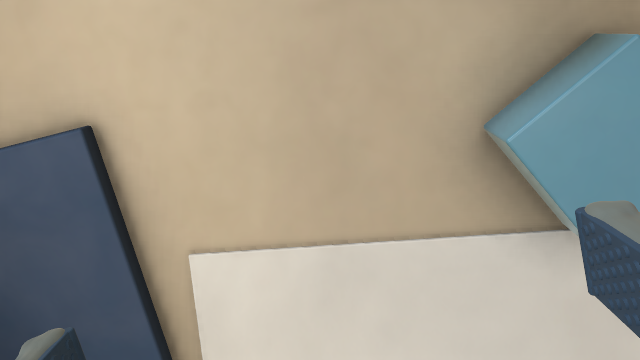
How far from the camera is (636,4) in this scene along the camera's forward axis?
1.099ft

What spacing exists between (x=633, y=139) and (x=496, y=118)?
0.233ft

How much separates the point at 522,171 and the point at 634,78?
0.07 meters

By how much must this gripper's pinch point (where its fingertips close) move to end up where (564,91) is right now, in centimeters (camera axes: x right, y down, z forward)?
(11.8, -7.9, 13.3)

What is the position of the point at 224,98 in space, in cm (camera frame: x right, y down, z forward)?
(-5.5, -4.7, 35.2)

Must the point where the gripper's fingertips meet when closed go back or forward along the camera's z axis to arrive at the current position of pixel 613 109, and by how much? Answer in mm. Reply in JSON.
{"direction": "forward", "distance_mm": 133}

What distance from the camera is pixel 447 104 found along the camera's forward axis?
1.149 ft

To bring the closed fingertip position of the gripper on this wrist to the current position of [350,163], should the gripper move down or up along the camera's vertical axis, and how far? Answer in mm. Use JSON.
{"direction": "up", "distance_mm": 45}

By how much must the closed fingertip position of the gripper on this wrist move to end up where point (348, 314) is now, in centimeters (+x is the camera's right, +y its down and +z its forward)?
(1.6, 4.9, 21.3)

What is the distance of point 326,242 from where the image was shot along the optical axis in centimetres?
37.2

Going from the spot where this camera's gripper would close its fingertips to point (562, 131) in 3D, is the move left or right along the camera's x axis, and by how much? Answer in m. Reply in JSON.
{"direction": "right", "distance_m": 0.119}

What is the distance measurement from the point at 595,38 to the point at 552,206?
3.70 inches

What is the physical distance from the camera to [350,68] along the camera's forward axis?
346 mm

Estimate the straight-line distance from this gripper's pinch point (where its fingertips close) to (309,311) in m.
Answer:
0.22

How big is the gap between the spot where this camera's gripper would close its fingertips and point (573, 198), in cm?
19.4

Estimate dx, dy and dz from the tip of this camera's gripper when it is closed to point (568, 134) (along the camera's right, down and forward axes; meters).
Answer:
(0.122, -0.058, 0.136)

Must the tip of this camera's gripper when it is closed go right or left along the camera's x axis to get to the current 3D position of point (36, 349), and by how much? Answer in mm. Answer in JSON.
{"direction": "left", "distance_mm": 75}

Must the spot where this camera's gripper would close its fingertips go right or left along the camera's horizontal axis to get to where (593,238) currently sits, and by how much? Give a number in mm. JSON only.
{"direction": "right", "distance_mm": 66}

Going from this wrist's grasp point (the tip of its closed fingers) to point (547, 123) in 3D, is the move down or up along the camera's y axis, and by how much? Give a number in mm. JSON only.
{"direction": "up", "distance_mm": 63}

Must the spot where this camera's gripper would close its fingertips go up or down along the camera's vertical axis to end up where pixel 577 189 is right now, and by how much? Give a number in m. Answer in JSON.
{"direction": "up", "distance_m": 0.030}
